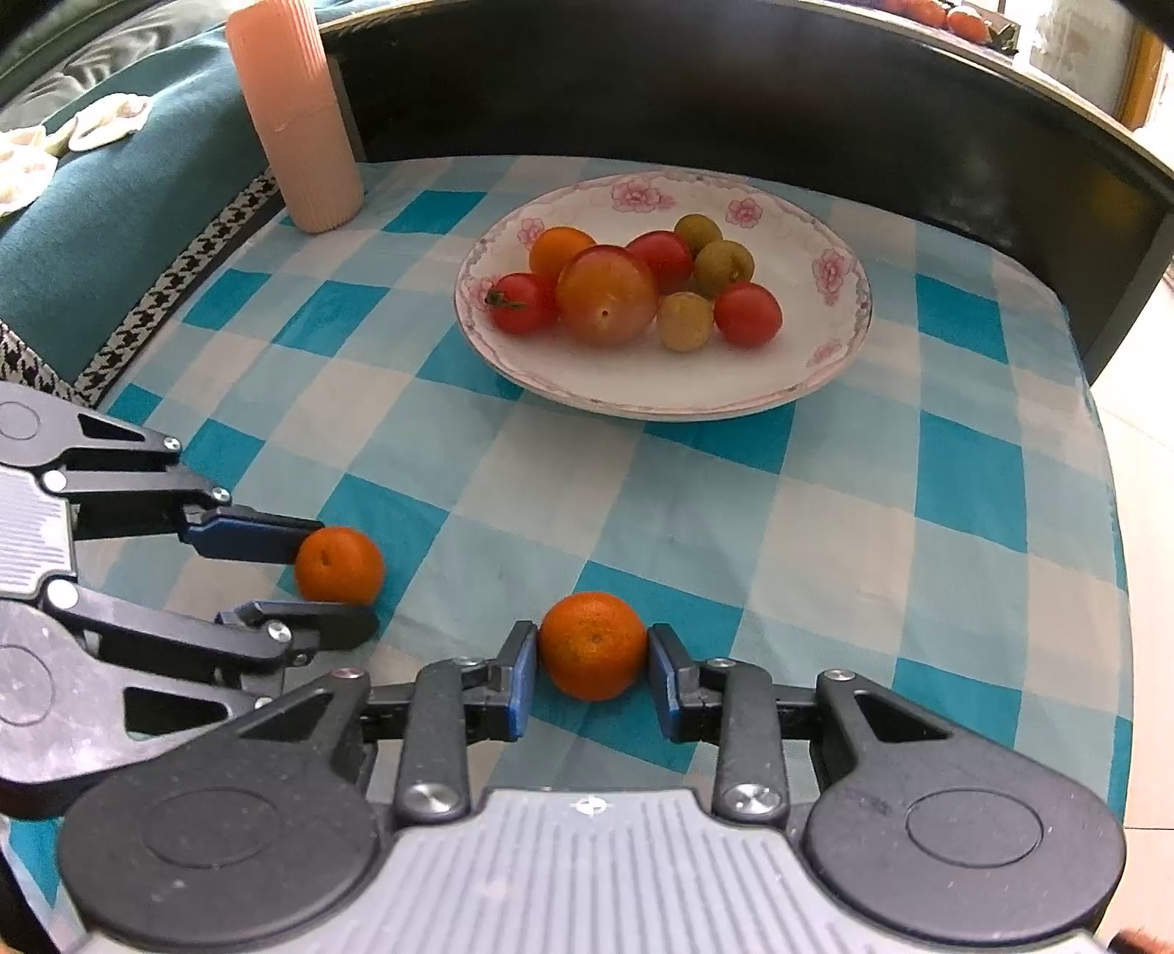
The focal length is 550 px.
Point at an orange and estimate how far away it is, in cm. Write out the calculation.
Pixel: (593, 641)
Opposite edges: (592, 592), (592, 701)
Size in pixels = 701 − 592 = 109 px
True size ≈ 2.8 cm
Distance from the camera = focal length × true size ÷ size in pixels = 550 × 2.8 ÷ 109 = 14.1 cm
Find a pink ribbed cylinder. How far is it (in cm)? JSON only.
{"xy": [279, 91], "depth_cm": 22.4}
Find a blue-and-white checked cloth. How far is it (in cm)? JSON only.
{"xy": [915, 525], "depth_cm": 18.2}
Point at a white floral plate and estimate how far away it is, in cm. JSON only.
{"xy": [805, 263], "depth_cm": 23.5}
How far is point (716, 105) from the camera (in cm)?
26.1
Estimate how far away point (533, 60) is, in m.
0.267
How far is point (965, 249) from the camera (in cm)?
25.5
